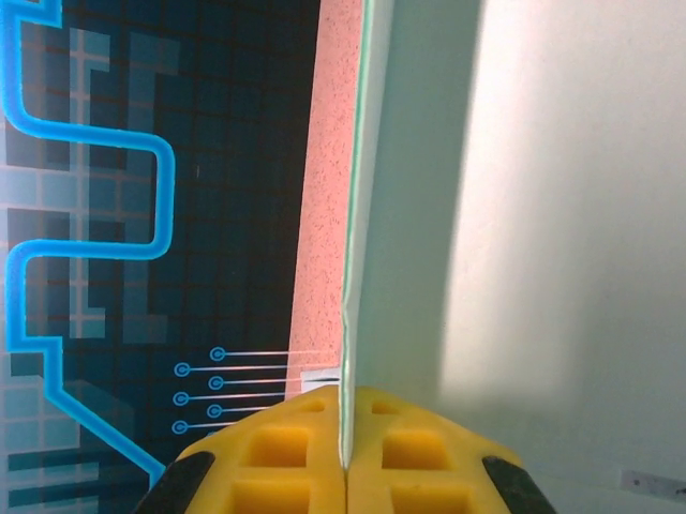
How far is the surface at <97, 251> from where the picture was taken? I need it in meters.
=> 0.432
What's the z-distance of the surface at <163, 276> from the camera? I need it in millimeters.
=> 458
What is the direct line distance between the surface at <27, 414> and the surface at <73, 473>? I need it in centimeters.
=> 8.7
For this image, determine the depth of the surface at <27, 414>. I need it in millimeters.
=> 441
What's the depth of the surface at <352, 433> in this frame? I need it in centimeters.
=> 6.8
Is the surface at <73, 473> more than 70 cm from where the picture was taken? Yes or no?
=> no
